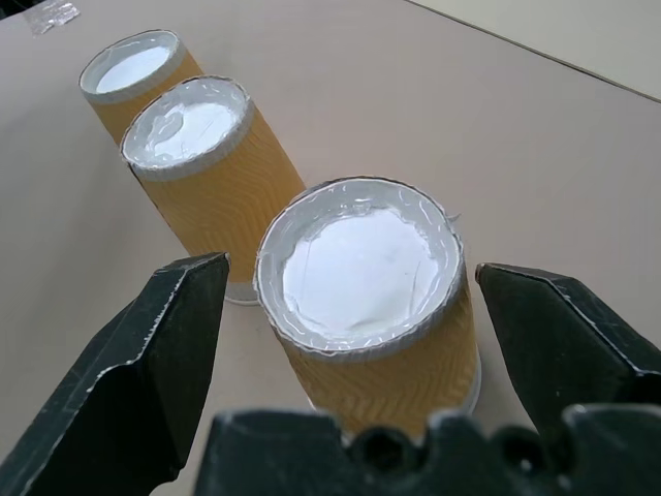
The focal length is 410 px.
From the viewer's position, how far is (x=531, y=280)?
3.14 inches

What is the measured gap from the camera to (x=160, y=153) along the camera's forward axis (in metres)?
0.16

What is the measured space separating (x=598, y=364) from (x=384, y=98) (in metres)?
0.24

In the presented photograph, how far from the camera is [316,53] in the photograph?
33.2 centimetres

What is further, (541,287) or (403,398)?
(403,398)

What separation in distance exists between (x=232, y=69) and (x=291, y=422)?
353 mm

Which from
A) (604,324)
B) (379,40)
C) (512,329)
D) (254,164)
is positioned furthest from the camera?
(379,40)

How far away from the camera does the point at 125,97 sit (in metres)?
0.19

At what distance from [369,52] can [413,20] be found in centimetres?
5.1

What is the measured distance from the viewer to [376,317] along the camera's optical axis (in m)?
0.10

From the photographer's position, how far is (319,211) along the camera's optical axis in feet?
0.39

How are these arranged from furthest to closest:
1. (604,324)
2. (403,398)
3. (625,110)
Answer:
(625,110) → (403,398) → (604,324)

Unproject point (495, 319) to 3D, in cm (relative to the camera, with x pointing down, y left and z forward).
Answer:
(1.8, -4.2, 9.9)

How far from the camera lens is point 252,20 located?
0.40 metres

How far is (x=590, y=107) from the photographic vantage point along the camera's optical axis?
223 millimetres

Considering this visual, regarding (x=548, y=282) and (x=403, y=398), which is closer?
(x=548, y=282)

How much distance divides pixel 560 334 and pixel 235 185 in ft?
0.41

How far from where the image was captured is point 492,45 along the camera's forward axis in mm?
279

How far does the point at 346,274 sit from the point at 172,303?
49mm

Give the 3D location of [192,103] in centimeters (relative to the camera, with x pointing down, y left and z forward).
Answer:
(-6.0, 5.5, 17.0)

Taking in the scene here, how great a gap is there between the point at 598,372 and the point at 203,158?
13.3cm

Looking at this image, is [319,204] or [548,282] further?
[319,204]

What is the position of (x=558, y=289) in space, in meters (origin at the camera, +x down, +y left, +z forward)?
(0.008, -0.042, 0.073)
